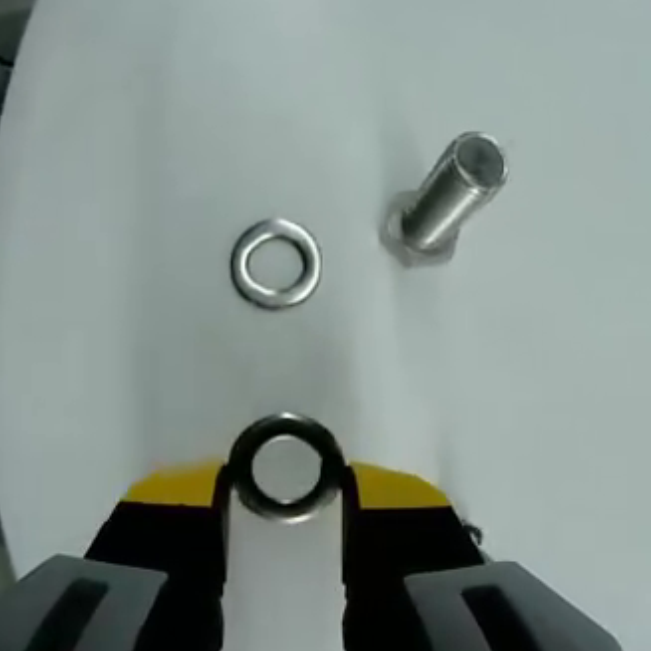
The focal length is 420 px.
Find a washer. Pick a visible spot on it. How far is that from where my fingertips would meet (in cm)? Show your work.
Where the fingertips would meet: at (282, 476), depth ≈ 12.5 cm
Washer: at (275, 229), depth ≈ 17.1 cm
Forward = object depth − fingertip depth = 17.1 − 12.5 = 4.6 cm
Right of the fingertips ≈ -0.2 cm
Down from the fingertips ≈ -8.4 cm
Distance = √(forward² + right² + down²) = √(4.6² + (-0.2)² + (-8.4)²) = 9.6 cm
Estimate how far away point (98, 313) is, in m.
0.17
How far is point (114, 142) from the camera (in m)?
0.18
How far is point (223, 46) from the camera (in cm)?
19.1
